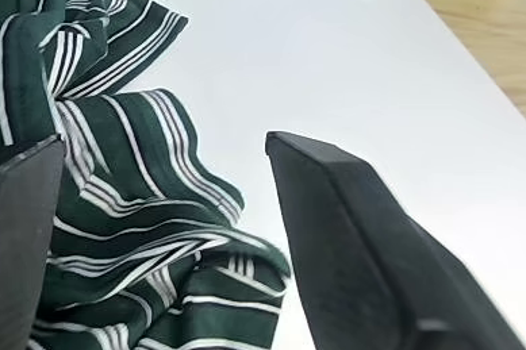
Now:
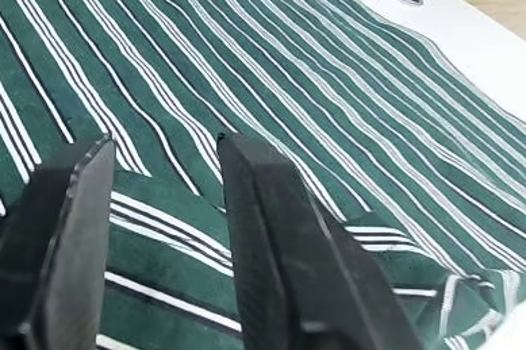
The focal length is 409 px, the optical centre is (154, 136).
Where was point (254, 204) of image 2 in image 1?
on the gripper
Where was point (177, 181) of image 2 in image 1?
moved
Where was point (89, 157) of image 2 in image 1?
on the gripper
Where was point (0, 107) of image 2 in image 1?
moved
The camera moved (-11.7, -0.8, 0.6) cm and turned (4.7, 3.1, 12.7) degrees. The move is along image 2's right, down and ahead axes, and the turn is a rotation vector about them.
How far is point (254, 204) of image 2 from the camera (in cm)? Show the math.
Match in image 1: it moves with the camera, so can't triangulate
Depth by eye ≈ 6.8 cm
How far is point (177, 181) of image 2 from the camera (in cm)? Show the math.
Match in image 1: it moved, so can't triangulate
Depth by eye ≈ 17.2 cm
